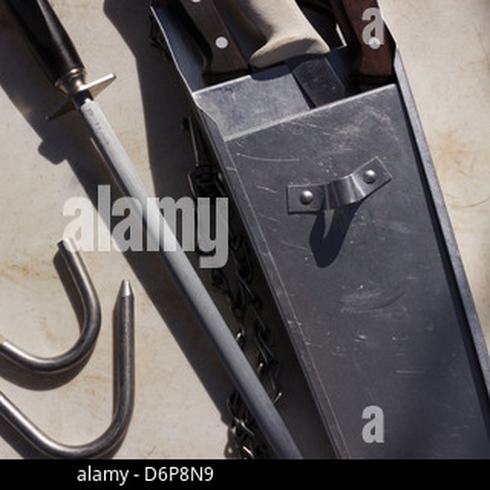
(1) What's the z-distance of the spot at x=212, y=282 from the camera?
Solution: 728 mm from the camera.
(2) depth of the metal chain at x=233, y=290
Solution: That's 730 mm.
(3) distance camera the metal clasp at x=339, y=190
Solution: About 677 mm.
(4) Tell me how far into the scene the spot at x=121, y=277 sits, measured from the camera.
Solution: I'd say 736 mm.
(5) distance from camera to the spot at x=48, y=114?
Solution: Approximately 741 mm.
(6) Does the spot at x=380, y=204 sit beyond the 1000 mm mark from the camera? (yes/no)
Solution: No.
